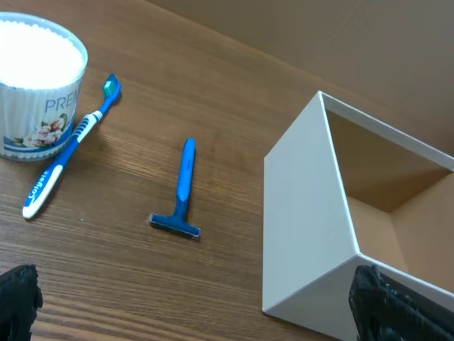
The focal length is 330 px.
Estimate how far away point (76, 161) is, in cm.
27.7
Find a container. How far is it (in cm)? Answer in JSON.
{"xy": [23, 116], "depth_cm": 22.2}
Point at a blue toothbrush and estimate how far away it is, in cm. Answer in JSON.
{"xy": [48, 179], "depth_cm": 24.5}
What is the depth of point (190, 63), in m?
0.464
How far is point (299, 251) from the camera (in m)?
0.238
